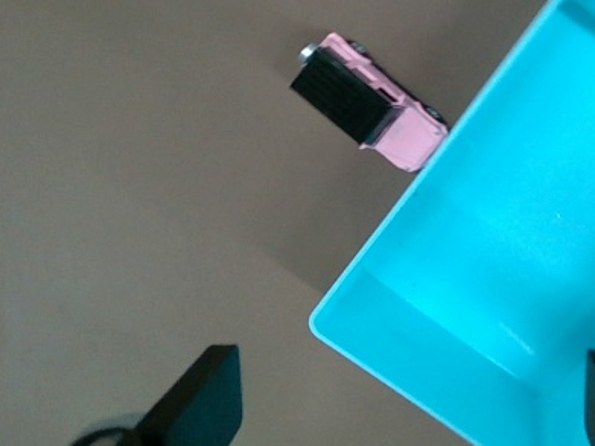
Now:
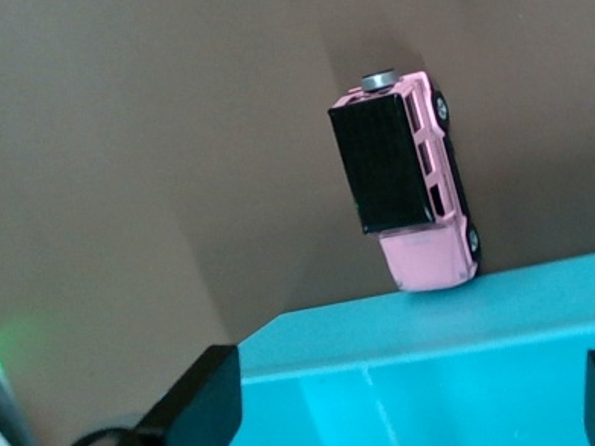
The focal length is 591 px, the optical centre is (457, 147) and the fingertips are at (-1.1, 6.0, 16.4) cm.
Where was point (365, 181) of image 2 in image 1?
[339, 112]
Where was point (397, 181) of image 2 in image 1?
[355, 98]
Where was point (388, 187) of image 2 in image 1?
[353, 104]
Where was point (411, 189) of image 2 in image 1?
[366, 96]
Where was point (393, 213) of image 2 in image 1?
[366, 118]
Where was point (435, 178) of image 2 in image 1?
[378, 84]
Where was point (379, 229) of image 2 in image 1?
[369, 139]
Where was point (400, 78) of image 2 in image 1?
[320, 43]
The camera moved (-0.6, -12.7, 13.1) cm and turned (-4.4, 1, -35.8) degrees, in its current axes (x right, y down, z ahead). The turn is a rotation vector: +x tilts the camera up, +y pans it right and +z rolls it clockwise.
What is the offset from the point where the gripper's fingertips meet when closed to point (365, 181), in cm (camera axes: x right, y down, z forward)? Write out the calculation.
Match in image 1: (339, 112)
Lens distortion: small
Without the rotation = (339, 112) rotated by (4.4, -1, 35.8) degrees = (385, 2)
Parallax in y = 2 − 181 = -179 px
Pixels from centre = 2 − 147 = -145 px
Depth = (focal length × move down − pixels from centre × move ahead) / parallax = (591 × (-12.7) − (-145) × 13.1) / (-179) = (-7505.7 − (-1899.5)) / (-179) = -5606.2 / (-179) = 31.3 cm
Right of the camera = (x − centre x) × depth / focal length = (365 − 457) × 31.3 / 591 = -4.9 cm
Down from the camera = (y − centre y) × depth / focal length = (181 − 147) × 31.3 / 591 = 1.8 cm
Offset = (right, down, depth) − fingertips = (-4.9, 1.8, 31.3) − (-1.1, 6.0, 16.4) = (-3.8, -4.2, 14.9) cm
Between the fingers? no
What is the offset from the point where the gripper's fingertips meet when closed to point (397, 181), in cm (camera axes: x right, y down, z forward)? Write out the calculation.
Match in image 1: (355, 98)
Lens distortion: small
Without the rotation = (355, 98) rotated by (4.4, -1, 35.8) degrees = (406, 0)
Parallax in y = 0 − 181 = -181 px
Pixels from centre = 0 − 147 = -147 px
Depth = (focal length × move down − pixels from centre × move ahead) / parallax = (591 × (-12.7) − (-147) × 13.1) / (-181) = (-7505.7 − (-1925.7)) / (-181) = -5580 / (-181) = 30.8 cm
Right of the camera = (x − centre x) × depth / focal length = (397 − 457) × 30.8 / 591 = -3.1 cm
Down from the camera = (y − centre y) × depth / focal length = (181 − 147) × 30.8 / 591 = 1.8 cm
Offset = (right, down, depth) − fingertips = (-3.1, 1.8, 30.8) − (-1.1, 6.0, 16.4) = (-2.0, -4.2, 14.4) cm
Between the fingers? no
